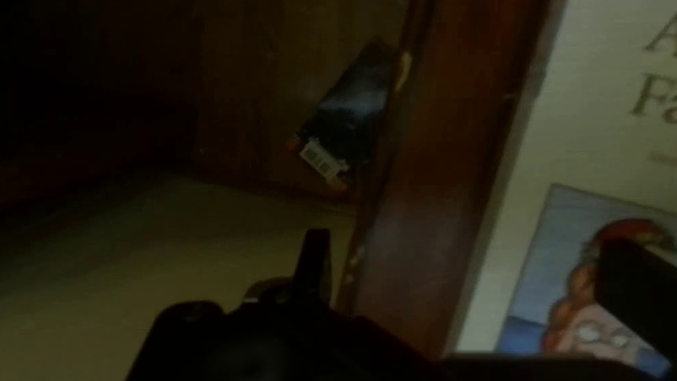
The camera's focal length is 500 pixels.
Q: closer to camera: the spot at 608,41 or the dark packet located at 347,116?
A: The spot at 608,41.
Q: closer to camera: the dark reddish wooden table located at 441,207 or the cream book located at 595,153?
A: The cream book.
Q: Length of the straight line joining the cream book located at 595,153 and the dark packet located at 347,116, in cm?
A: 56.8 cm.
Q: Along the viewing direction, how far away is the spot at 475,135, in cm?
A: 16.7 cm.
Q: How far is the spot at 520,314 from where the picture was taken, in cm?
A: 15.8 cm.
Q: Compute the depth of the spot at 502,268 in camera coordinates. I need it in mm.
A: 156 mm.
